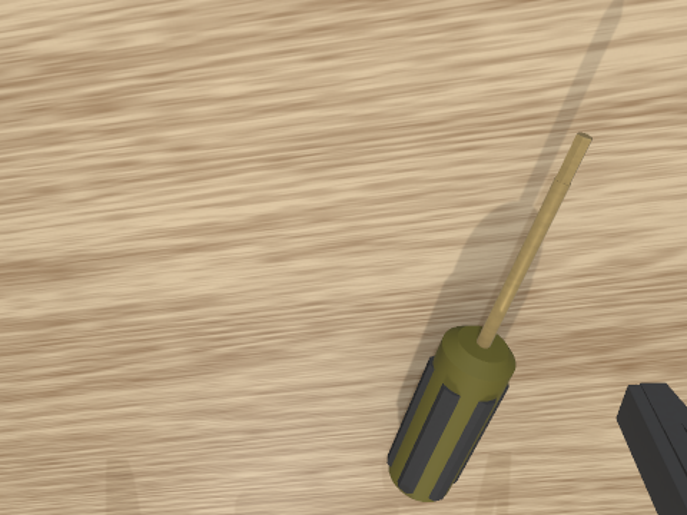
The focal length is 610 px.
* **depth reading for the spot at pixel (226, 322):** 159mm
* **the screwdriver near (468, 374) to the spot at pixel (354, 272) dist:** 36mm
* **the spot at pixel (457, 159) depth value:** 131mm
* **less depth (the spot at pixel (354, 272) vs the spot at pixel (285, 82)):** the spot at pixel (285, 82)
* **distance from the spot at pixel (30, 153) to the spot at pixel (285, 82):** 58mm
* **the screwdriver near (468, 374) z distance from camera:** 142mm
